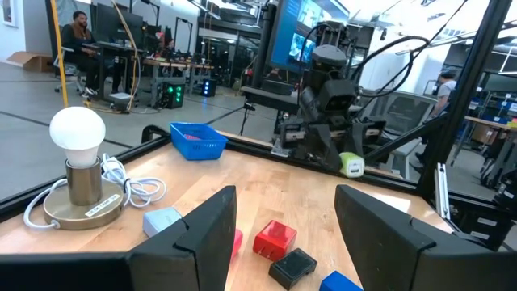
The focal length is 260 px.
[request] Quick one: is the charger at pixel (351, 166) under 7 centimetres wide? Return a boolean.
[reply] true
